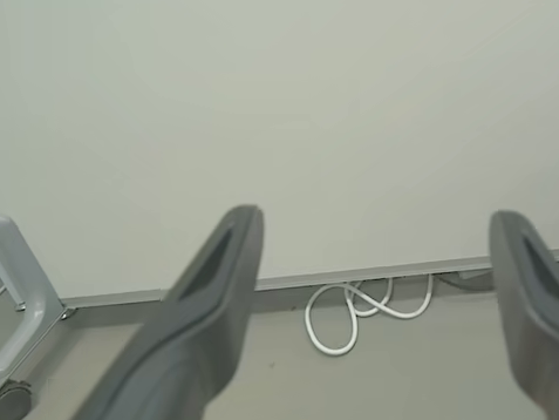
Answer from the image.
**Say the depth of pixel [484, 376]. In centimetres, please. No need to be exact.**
70 centimetres

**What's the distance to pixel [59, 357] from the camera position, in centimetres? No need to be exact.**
102 centimetres

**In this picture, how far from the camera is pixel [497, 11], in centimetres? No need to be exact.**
60 centimetres

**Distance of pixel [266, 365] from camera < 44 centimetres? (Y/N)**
N

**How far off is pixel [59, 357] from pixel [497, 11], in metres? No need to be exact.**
0.86 metres

